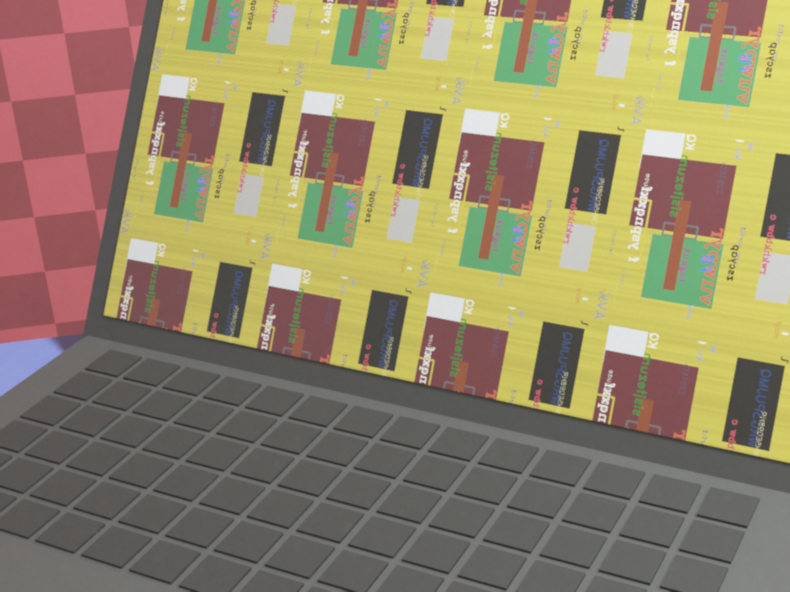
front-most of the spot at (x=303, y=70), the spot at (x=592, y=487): spot at (x=592, y=487)
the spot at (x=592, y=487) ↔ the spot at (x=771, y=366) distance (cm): 7.1
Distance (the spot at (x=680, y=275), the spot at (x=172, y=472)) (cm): 18.7
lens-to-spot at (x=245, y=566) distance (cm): 41.3
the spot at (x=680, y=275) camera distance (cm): 45.2
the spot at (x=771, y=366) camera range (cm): 43.7
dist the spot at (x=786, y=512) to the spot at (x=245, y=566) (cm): 17.1
